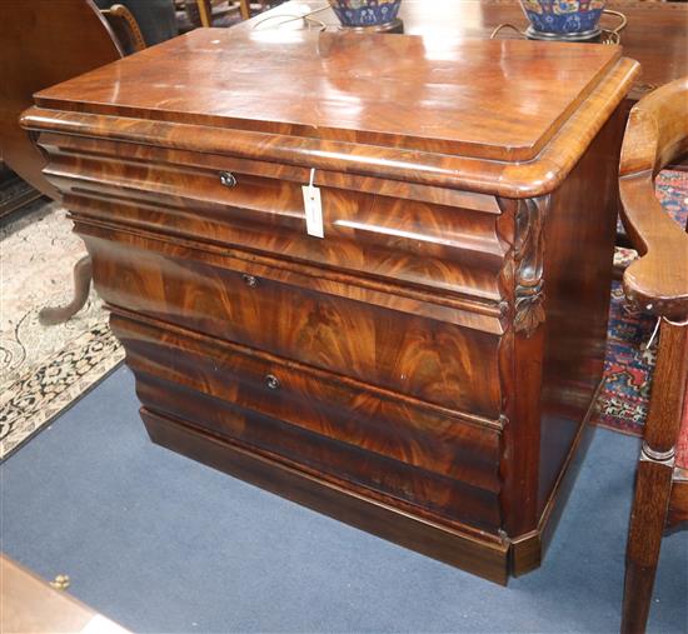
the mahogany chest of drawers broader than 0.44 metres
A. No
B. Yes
B.
